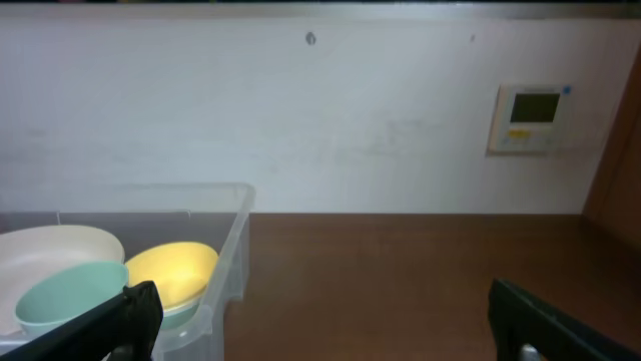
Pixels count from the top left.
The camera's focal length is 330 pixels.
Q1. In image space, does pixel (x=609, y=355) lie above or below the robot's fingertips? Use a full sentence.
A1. In the picture, pixel (x=609, y=355) is below the robot's fingertips.

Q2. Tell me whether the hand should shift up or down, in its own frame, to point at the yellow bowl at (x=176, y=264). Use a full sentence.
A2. For pointing at the yellow bowl at (x=176, y=264), the required vertical shift in the gripper's own frame is down.

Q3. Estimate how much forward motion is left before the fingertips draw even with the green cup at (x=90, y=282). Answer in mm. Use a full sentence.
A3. Along where the gripper points, the separation between its tips and the green cup at (x=90, y=282) is 156 millimetres.

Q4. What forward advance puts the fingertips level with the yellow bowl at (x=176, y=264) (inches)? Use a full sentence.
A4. For the fingertips to be even with the yellow bowl at (x=176, y=264), the arm must advance 10.6 inches.

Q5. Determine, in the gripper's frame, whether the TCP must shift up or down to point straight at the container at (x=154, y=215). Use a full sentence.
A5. In the tool frame, pointing straight at the container at (x=154, y=215) requires the gripper to move down.

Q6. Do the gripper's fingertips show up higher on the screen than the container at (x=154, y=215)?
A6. No.

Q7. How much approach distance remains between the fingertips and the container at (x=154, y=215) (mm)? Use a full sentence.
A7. Along the gripper's pointing direction, the container at (x=154, y=215) lies ahead of the fingertips by 335 millimetres.

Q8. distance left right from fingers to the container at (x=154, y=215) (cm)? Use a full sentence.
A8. The side offset from the fingertips to the container at (x=154, y=215) works out to 24.0 centimetres to the left.

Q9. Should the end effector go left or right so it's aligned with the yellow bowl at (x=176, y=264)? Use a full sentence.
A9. To center on the yellow bowl at (x=176, y=264), the arm must translate left.

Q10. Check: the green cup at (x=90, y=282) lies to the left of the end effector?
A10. yes

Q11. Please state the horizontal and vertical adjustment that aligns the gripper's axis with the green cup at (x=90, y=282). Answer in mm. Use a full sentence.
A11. To line the gripper up with the green cup at (x=90, y=282) in its own frame, it should move 209 millimetres to the left and 137 millimetres down.

